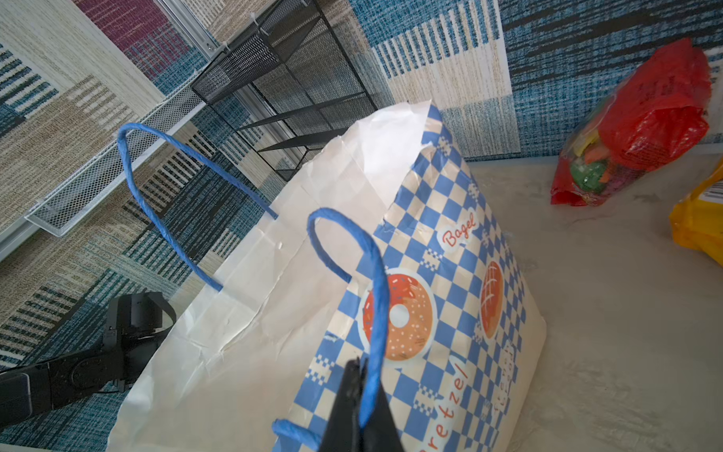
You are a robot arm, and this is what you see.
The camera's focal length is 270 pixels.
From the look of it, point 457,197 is 18.6 centimeters from the camera.
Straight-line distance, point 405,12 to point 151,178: 63.3 centimeters.
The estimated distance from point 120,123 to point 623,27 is 87.7 centimeters.
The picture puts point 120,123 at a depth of 57.6 centimeters.
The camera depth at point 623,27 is 32.4 centimeters.
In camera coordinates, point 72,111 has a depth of 52.3 centimeters.
